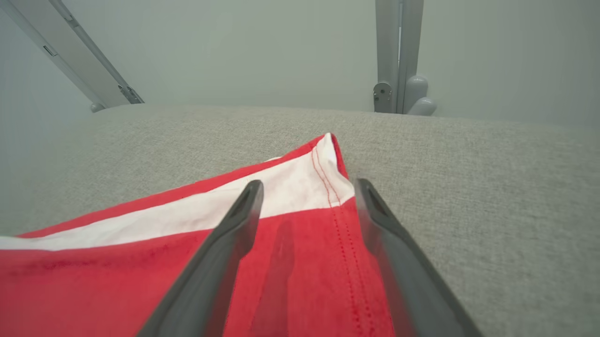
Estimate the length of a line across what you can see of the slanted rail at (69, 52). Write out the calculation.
Physical span ≈ 15.0 cm
Edge pixels: (56, 65), (88, 36)
Apparent span = √((88 - 56)² + (65 - 36)²) = 43 px
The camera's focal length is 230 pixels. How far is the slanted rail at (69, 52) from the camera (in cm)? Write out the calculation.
Distance = focal length × physical span / apparent span = 230 × 15.0 / 43 = 80.2 cm
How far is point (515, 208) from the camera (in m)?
0.119
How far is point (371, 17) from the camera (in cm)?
38.9
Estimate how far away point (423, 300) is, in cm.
5.8
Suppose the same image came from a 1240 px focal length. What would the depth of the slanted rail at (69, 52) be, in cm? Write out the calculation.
Distance = focal length × physical span / apparent span = 1240 × 15.0 / 43 = 432.6 cm
